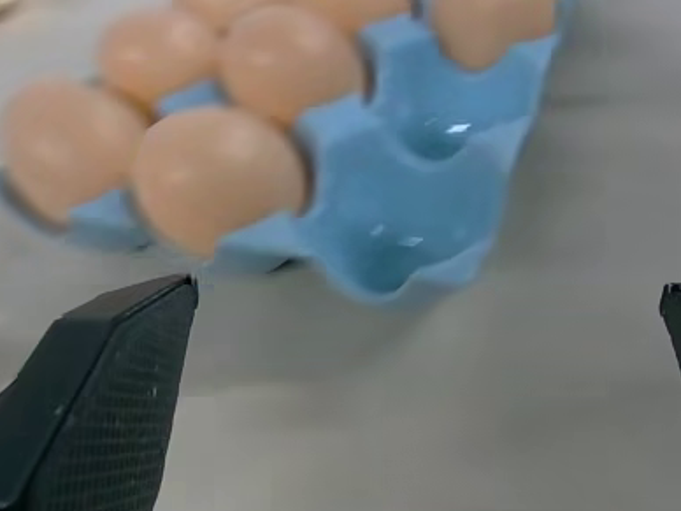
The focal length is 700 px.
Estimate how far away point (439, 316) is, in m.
0.19
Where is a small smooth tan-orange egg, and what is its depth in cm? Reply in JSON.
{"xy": [216, 169], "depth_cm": 16.5}
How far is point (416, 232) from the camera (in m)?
0.18
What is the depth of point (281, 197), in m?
0.17
